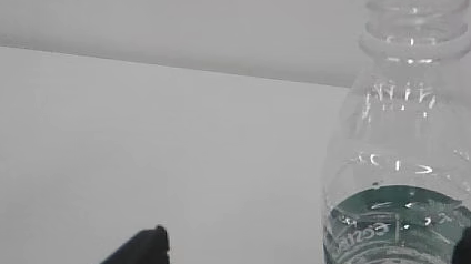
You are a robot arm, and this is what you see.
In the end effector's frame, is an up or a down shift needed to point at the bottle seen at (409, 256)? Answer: down
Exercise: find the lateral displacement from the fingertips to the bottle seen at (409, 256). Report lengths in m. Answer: 0.035 metres to the right
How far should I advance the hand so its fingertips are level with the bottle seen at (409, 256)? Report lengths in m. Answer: ~0.049 metres
